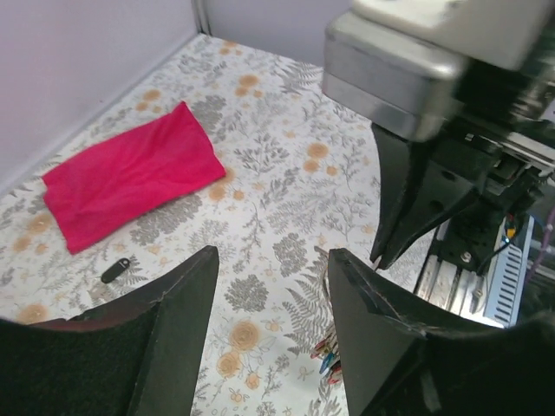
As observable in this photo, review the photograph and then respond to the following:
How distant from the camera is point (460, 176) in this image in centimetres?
13.5

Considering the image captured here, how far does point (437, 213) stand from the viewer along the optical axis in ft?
0.560

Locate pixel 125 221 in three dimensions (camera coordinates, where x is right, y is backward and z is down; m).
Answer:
(-0.255, -0.554, 0.014)

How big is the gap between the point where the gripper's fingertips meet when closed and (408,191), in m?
0.081

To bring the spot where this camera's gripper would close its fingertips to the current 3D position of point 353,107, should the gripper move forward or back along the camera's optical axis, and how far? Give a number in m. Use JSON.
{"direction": "back", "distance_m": 0.041}

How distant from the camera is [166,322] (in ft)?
0.268

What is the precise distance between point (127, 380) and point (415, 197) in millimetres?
156

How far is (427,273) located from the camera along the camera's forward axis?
0.500 m

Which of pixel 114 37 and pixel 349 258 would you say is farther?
pixel 114 37

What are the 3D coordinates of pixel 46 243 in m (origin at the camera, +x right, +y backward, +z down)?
(-0.386, -0.552, 0.051)

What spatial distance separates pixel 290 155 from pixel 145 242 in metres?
0.300

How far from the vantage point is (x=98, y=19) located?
2.192 feet

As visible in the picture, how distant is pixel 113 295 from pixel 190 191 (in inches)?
8.20

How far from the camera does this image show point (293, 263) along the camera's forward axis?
1.690ft

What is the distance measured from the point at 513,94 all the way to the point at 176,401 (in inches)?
6.16

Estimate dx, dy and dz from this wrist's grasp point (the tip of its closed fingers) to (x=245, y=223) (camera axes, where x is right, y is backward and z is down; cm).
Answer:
(-5.2, -40.9, -0.2)

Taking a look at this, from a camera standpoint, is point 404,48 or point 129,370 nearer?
point 129,370

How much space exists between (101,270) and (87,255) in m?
0.042

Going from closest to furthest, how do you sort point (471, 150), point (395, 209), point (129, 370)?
point (129, 370) → point (471, 150) → point (395, 209)

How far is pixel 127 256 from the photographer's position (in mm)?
534

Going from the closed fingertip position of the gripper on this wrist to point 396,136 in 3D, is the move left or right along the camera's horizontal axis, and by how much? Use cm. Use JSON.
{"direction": "right", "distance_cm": 5.4}

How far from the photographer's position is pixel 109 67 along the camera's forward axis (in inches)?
28.80

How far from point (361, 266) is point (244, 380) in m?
0.377

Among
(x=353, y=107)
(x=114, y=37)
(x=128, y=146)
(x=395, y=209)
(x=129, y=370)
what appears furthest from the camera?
(x=114, y=37)

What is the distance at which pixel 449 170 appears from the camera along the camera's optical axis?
13.7cm

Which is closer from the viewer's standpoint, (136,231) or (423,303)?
(423,303)

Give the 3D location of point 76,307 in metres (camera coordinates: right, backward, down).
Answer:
(-0.298, -0.491, 0.139)
